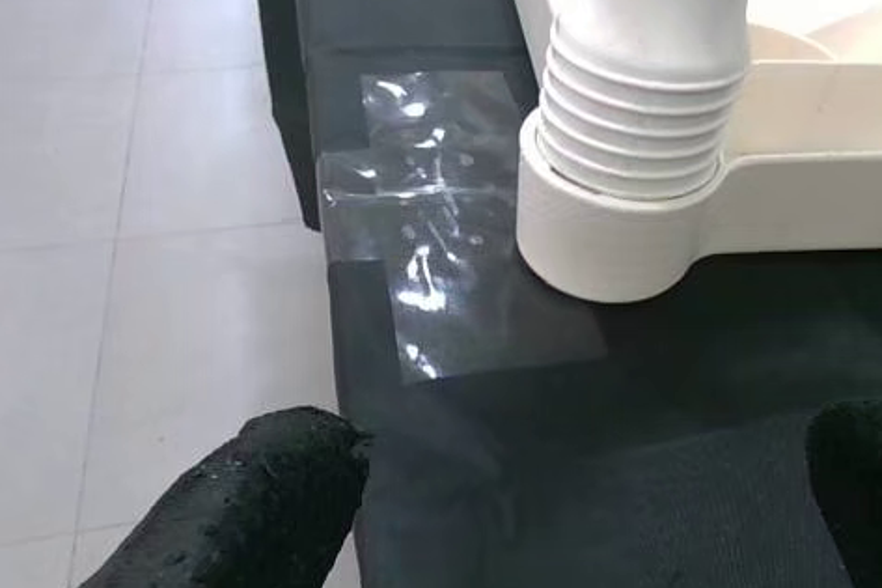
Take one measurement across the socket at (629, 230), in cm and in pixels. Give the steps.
True size ≈ 5.9 cm
Edge pixels: (519, 193), (698, 254)
Apparent size = √((698 − 519)² + (254 − 193)²) = 189 px
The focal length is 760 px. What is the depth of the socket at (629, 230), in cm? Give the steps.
Depth = focal length × true size ÷ apparent size = 760 × 5.9 ÷ 189 = 23.7 cm
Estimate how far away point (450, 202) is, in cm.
26.3
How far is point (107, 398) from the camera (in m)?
1.054
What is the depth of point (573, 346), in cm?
22.9
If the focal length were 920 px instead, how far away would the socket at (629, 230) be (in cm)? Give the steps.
Depth = focal length × true size ÷ apparent size = 920 × 5.9 ÷ 189 = 28.7 cm
